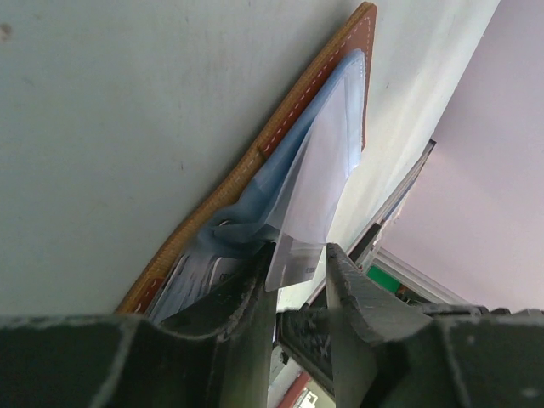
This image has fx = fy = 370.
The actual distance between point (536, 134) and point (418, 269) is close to 36 cm.
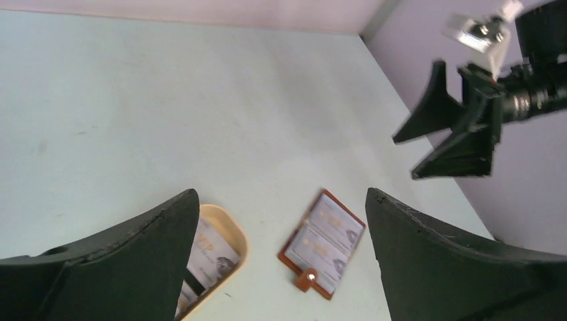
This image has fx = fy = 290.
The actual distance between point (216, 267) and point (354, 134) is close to 41 cm.
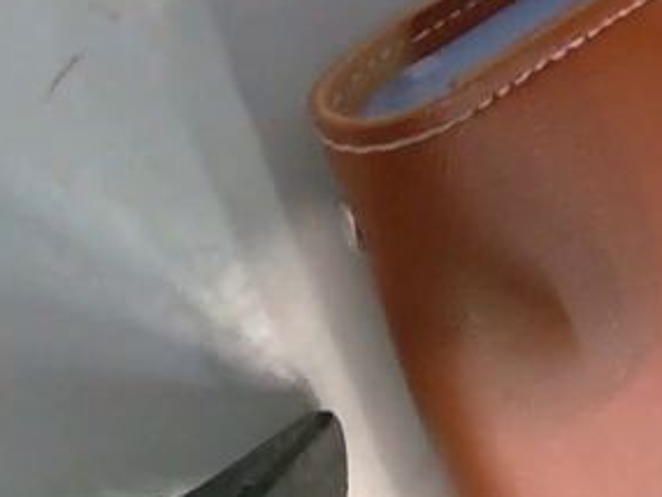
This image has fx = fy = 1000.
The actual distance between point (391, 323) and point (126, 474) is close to 4 cm.
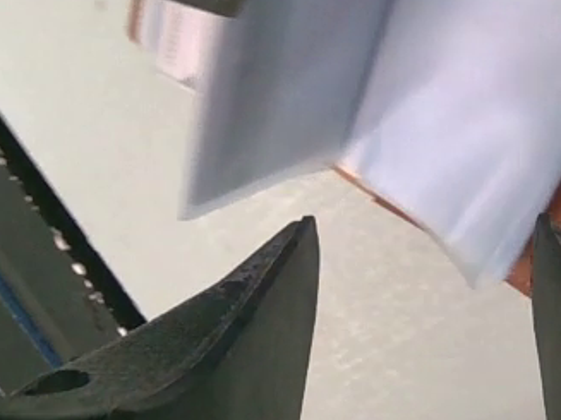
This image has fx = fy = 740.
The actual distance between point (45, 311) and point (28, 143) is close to 8 cm.
